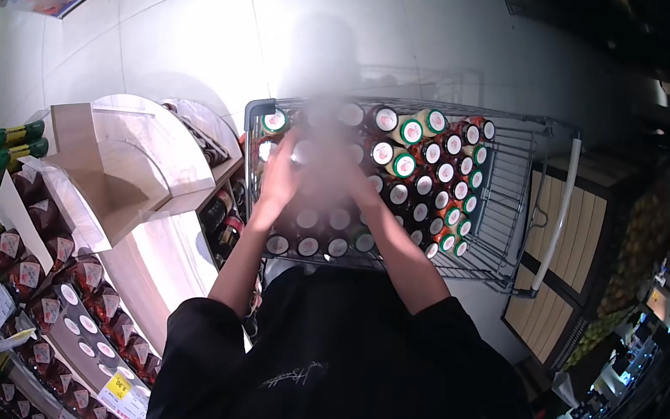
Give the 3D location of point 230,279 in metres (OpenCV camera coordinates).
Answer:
(-0.162, 0.110, 0.380)

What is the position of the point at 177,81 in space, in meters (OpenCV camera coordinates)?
(-0.844, -0.703, 1.122)

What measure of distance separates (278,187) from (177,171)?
436mm

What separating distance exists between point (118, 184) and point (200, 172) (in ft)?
1.064

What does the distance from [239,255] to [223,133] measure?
983 mm

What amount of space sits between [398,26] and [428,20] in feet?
0.668

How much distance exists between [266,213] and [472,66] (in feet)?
5.248

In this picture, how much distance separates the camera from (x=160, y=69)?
1.069 metres

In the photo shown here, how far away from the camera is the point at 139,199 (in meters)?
0.692

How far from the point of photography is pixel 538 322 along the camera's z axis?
163.7cm

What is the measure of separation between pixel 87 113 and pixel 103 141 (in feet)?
0.403

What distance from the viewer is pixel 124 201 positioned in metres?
0.670

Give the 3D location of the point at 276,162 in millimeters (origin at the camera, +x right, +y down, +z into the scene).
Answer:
(-101, -82, 447)

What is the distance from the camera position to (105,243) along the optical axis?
366 millimetres

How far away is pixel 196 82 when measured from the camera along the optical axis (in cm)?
114.5

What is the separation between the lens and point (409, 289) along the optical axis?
1.270ft

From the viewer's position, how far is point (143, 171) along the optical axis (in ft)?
2.113

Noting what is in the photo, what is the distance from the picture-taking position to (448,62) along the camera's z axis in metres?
1.299
